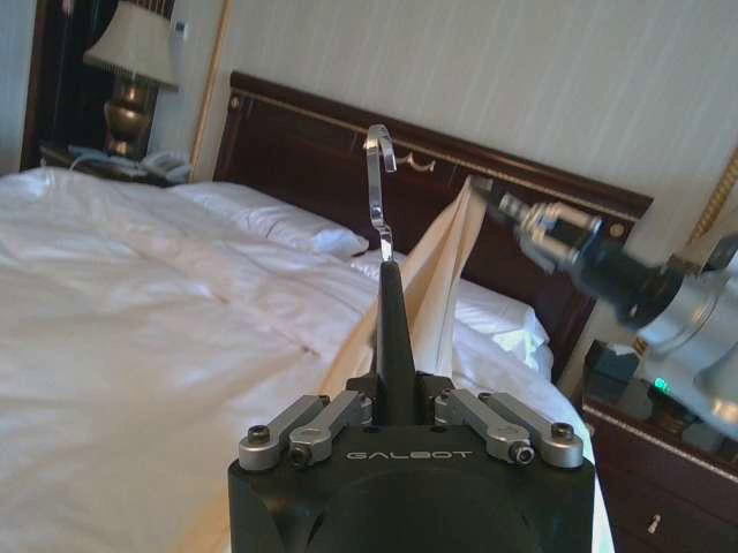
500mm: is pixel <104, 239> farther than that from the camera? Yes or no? Yes.
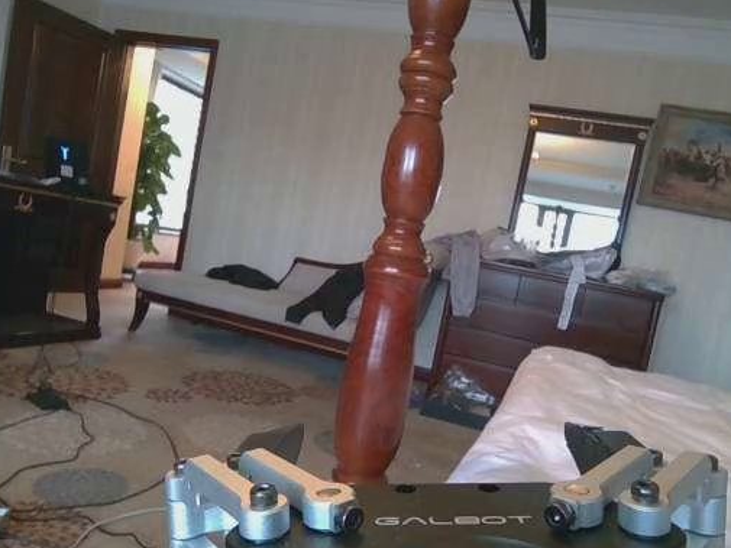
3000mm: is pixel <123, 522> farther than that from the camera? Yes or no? No.
